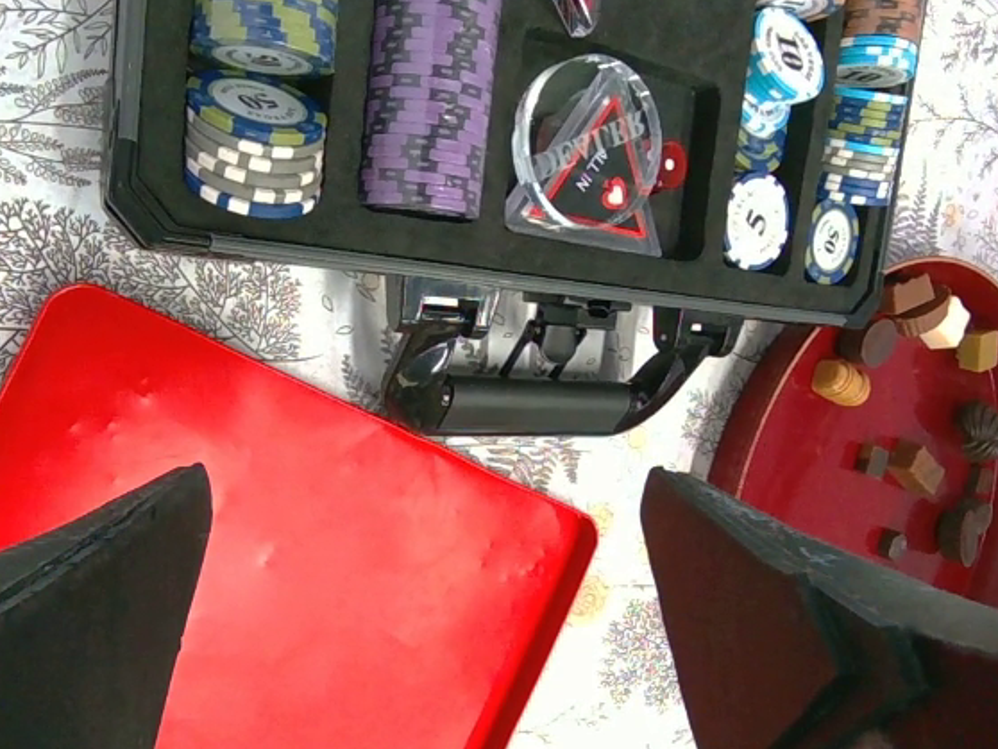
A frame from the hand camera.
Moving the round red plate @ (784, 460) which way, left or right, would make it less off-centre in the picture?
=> Left
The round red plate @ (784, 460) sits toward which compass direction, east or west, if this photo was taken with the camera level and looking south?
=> West
